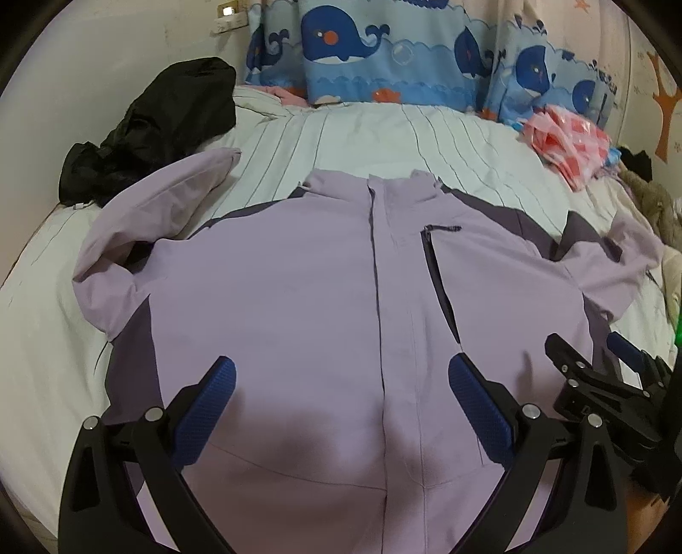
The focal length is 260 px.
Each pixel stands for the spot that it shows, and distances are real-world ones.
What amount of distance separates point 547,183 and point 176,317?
0.74 metres

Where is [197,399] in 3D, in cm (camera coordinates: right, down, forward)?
(-5.1, 4.0, 7.7)

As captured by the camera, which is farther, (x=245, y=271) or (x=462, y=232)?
(x=462, y=232)

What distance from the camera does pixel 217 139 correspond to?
52.0 cm

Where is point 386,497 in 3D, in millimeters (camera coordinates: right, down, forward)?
(29, 134, 127)

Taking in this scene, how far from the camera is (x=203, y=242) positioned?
231 millimetres

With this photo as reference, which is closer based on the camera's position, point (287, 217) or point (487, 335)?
point (487, 335)

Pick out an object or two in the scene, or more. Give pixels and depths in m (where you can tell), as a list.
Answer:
- pink checked bag [566,140]
- lilac jacket [298,290]: 0.219 m
- black garment [149,123]: 0.327 m

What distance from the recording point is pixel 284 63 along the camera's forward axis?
67.2 centimetres

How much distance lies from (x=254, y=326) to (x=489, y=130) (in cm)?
81.9

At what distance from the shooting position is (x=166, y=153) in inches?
14.81

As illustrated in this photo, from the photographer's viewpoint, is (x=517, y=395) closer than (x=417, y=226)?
Yes

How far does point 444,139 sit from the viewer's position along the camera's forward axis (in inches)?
22.49

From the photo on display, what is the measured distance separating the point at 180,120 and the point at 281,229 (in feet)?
1.38

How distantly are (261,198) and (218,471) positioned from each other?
41.2 centimetres

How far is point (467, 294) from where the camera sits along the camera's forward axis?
0.24 meters

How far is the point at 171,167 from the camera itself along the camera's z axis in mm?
284

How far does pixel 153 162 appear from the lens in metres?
0.34
